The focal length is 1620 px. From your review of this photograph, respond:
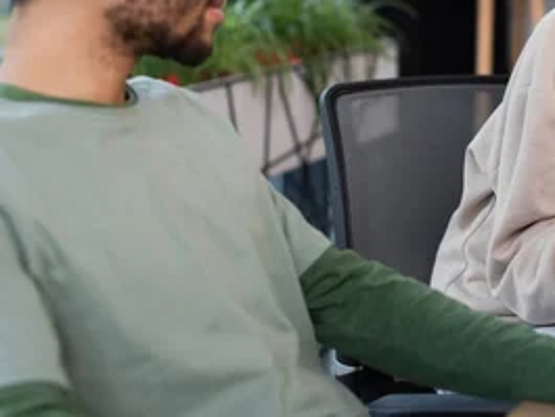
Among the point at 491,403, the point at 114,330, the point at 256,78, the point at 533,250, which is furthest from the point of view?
the point at 256,78

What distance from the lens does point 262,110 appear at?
4149 millimetres

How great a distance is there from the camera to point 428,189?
2.47 metres

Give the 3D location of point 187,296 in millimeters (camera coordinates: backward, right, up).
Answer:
(-1418, -78, -76)

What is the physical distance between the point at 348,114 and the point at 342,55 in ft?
6.79

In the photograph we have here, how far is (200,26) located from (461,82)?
1079 millimetres

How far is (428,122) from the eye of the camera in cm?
248

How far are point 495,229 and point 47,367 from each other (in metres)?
1.09

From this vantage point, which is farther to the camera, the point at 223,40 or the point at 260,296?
the point at 223,40

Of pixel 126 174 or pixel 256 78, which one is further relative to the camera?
pixel 256 78

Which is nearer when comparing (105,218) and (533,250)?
(105,218)

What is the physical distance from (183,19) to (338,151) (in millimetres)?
922

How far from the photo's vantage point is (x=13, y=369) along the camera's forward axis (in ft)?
3.98

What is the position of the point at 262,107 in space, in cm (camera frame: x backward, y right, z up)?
(-415, -4, 26)

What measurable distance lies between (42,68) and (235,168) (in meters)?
0.22

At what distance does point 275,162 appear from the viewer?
423cm

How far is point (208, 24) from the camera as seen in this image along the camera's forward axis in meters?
1.49

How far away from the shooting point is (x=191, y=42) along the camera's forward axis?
1.48 m

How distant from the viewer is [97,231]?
4.51 feet

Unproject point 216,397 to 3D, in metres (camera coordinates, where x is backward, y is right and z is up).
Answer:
(-1.43, -0.05, -0.16)

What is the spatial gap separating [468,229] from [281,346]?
2.92ft

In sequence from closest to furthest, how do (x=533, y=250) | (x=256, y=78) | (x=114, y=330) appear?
(x=114, y=330), (x=533, y=250), (x=256, y=78)

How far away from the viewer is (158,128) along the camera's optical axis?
150 cm
